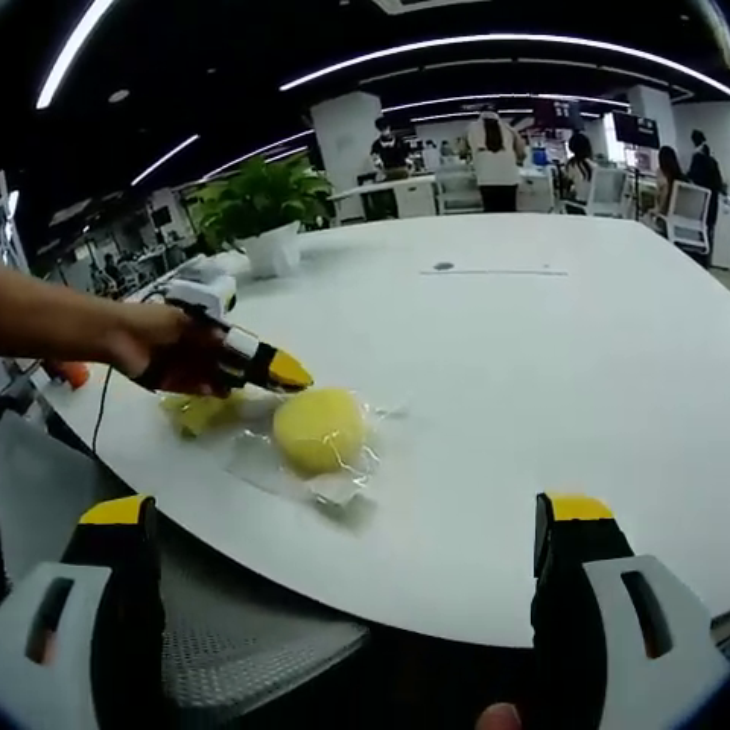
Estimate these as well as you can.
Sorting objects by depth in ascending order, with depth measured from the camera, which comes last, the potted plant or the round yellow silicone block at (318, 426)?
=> The potted plant.
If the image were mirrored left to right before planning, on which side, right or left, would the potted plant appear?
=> Right.
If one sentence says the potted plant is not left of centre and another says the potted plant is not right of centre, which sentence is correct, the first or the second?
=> The second.
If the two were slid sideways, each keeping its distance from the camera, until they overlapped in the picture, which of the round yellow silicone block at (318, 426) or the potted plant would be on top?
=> The round yellow silicone block.
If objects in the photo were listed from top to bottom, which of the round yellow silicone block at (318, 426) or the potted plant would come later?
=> The round yellow silicone block.
